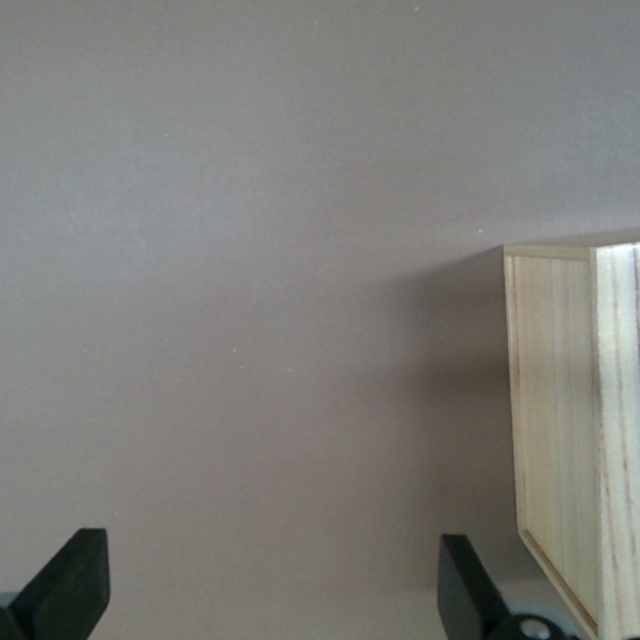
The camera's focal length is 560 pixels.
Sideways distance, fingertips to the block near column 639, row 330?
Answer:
right: 0.253 meters
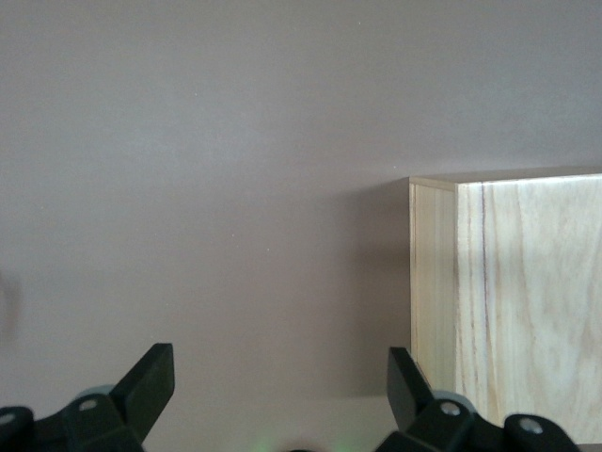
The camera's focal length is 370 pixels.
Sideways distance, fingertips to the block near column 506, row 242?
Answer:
right: 0.242 meters
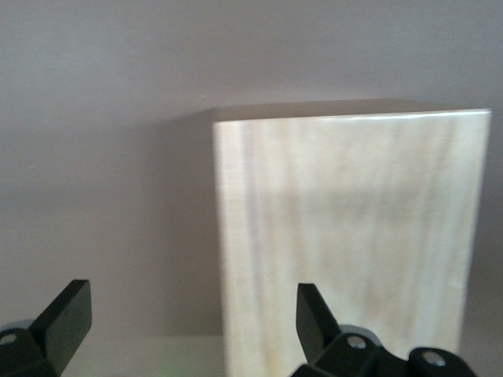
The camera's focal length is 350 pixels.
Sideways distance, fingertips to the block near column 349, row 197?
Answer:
right: 0.142 meters
